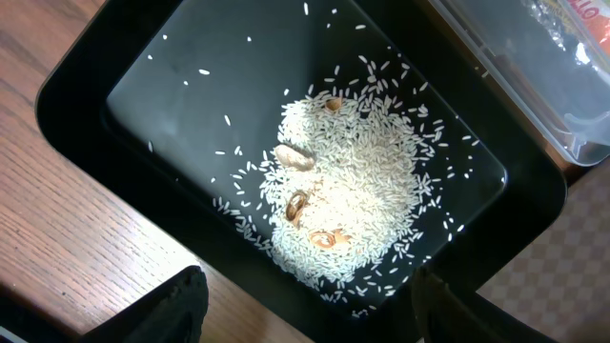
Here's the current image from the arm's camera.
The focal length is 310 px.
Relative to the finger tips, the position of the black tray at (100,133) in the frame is higher.
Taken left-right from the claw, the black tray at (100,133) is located 0.133 metres left.
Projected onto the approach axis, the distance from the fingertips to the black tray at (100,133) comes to 0.117 metres.
